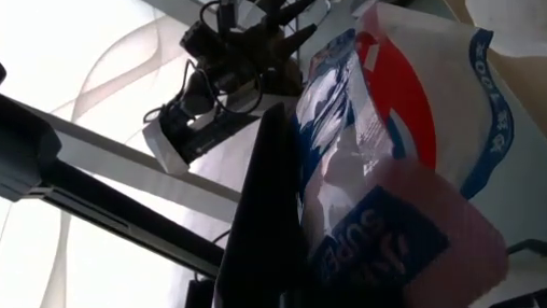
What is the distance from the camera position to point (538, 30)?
0.55 meters

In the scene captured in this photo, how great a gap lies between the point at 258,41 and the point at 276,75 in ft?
0.21

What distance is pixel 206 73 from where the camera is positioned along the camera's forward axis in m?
0.60

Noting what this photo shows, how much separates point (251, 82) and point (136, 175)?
133.8cm

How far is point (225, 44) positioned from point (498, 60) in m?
0.47

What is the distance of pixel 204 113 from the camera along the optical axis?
657 millimetres

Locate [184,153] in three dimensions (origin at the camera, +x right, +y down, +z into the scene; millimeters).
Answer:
(-182, -1, 721)

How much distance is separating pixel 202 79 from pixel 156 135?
6.49 inches

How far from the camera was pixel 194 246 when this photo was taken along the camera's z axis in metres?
0.42

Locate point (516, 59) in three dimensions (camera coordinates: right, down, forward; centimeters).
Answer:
(40.5, -15.8, 58.9)

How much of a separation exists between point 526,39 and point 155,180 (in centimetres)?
162.2

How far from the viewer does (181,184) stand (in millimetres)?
1839

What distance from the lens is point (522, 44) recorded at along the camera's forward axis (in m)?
0.52

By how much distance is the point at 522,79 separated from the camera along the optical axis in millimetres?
565

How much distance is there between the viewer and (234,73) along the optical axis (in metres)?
0.59

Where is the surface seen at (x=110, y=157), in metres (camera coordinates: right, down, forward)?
(-0.753, 0.017, 1.603)

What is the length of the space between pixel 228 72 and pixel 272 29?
104mm

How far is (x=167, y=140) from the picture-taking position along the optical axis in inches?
27.50
